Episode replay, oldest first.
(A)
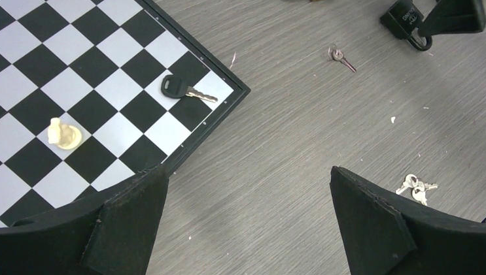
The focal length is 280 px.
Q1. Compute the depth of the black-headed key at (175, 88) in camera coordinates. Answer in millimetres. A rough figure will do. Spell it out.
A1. three hundred sixteen millimetres

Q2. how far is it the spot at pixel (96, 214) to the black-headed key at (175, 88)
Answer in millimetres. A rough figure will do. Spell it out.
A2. two hundred forty-seven millimetres

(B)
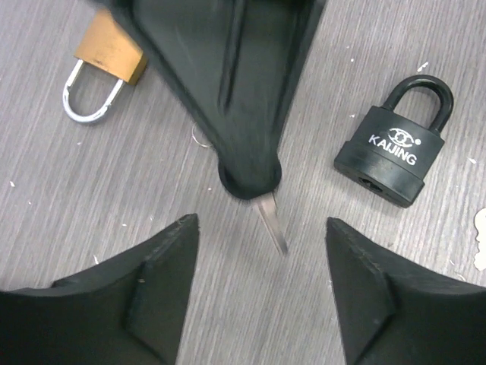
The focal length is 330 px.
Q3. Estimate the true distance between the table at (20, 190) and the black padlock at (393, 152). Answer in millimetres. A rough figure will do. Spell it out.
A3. three hundred eighteen millimetres

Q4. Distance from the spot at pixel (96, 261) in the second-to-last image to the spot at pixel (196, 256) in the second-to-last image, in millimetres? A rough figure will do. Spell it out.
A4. two hundred forty-three millimetres

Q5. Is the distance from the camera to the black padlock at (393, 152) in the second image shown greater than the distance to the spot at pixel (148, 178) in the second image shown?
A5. no

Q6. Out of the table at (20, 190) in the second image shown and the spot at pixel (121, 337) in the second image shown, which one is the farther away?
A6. the table at (20, 190) in the second image shown

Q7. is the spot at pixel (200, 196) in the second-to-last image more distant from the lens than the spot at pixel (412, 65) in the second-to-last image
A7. no

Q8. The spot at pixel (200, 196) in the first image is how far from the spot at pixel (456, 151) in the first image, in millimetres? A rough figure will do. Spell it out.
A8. three hundred seventy-nine millimetres

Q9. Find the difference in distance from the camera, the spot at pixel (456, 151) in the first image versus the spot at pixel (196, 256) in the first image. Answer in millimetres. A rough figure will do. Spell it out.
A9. one hundred millimetres

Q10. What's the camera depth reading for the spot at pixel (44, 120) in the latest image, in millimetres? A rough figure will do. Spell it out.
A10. three hundred eighteen millimetres

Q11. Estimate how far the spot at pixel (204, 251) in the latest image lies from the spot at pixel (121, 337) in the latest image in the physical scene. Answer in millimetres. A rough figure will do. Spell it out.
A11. one hundred eighty millimetres

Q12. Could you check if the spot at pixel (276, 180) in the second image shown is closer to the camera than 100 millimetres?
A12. no

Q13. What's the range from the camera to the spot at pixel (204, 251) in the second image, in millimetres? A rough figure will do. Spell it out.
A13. two hundred fifty-three millimetres

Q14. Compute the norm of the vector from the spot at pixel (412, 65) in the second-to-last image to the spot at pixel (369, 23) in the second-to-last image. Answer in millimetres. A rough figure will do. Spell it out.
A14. ninety-three millimetres

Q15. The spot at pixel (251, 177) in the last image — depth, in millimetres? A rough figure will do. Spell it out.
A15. one hundred thirty-three millimetres

